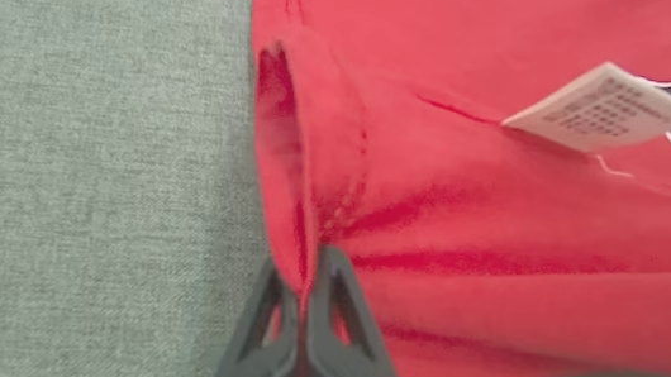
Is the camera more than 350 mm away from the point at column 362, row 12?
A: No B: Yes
A
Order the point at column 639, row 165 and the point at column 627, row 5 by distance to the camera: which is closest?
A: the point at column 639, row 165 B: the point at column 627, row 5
A
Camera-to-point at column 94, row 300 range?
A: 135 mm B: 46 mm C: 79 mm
A
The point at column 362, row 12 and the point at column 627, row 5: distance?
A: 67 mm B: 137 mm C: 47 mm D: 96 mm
B
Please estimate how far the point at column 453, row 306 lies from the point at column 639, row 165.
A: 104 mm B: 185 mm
A
